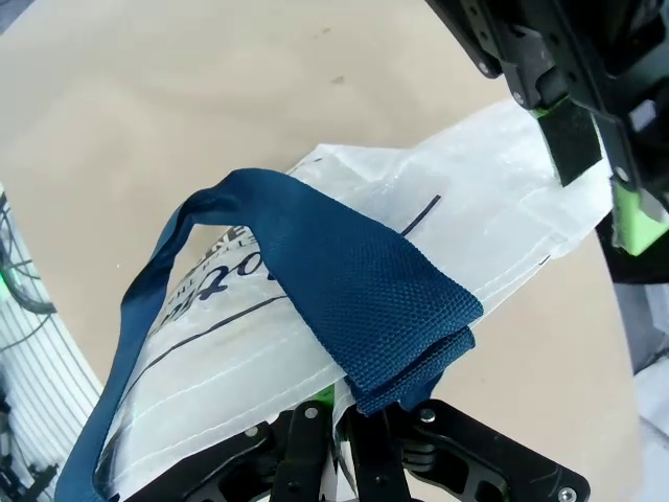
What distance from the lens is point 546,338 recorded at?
0.359m

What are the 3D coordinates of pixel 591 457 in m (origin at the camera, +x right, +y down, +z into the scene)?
(0.333, 0.248, 0.355)

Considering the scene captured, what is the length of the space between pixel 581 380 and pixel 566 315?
0.084m

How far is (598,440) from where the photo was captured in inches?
13.90

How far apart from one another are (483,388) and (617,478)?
284mm

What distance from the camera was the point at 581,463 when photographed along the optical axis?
357 mm

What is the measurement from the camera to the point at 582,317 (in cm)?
35.1

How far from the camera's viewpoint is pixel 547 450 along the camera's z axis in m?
0.364

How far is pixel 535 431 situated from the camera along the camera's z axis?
1.197 feet

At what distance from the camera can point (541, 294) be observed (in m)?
0.357

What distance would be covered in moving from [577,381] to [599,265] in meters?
0.133

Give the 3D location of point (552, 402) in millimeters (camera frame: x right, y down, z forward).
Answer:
(253, 158, 361)

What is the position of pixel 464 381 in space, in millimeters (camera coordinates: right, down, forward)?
(144, 126, 373)

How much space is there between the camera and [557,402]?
0.360 m

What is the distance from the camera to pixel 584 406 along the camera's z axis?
355mm

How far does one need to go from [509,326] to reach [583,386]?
5.12 inches
